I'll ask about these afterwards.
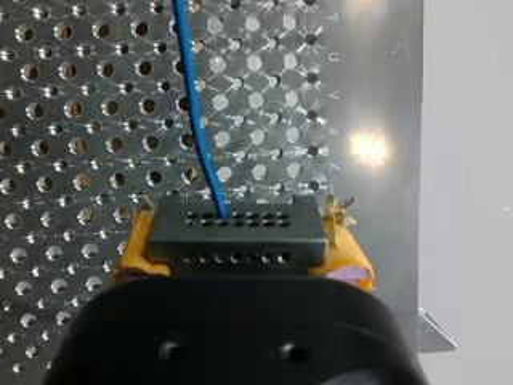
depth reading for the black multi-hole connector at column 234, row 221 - 12.2 cm
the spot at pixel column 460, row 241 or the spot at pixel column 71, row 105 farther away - The spot at pixel column 460, row 241
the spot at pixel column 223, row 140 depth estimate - 28.4 cm
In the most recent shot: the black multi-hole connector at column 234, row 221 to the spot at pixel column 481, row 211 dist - 24.2 cm
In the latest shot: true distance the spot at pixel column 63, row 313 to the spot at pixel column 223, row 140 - 14.5 cm
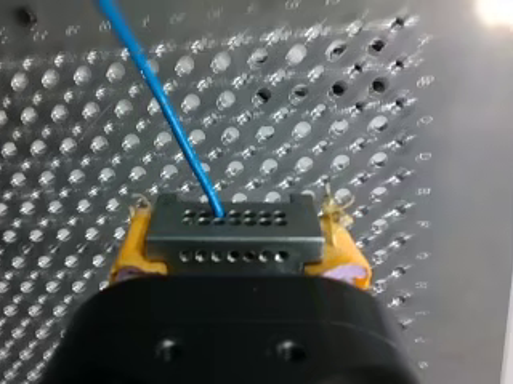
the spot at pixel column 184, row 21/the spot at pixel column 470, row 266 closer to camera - The spot at pixel column 184, row 21
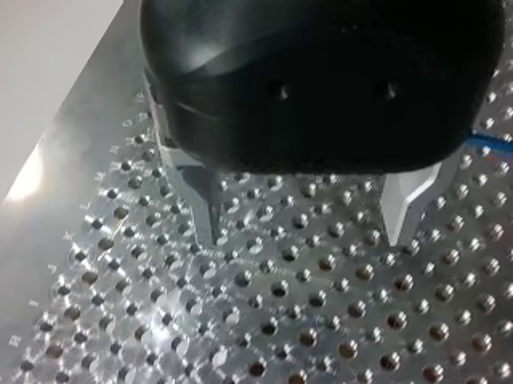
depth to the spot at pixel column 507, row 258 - 24.9 cm
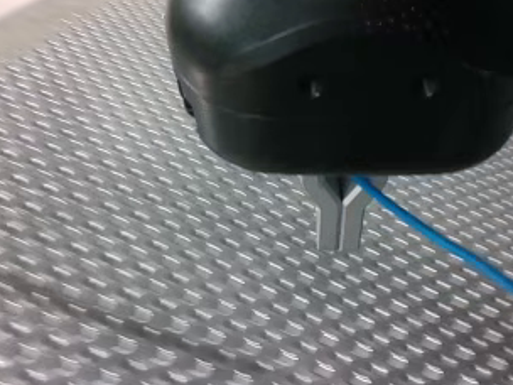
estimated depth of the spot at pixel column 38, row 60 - 47.1 cm
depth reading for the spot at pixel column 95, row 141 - 39.5 cm
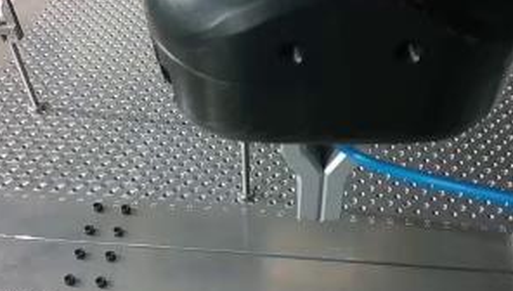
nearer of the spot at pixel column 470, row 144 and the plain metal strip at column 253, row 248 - The plain metal strip at column 253, row 248
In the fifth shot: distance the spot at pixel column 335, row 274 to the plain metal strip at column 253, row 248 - 8.8 cm
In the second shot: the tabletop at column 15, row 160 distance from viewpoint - 29.7 cm
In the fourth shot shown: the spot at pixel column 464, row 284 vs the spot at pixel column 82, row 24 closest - The spot at pixel column 464, row 284
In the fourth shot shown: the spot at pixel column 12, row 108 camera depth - 40.8 cm
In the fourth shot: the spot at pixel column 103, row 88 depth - 45.2 cm
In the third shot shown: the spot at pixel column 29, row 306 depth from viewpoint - 26.2 cm
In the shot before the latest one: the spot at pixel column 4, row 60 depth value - 46.1 cm
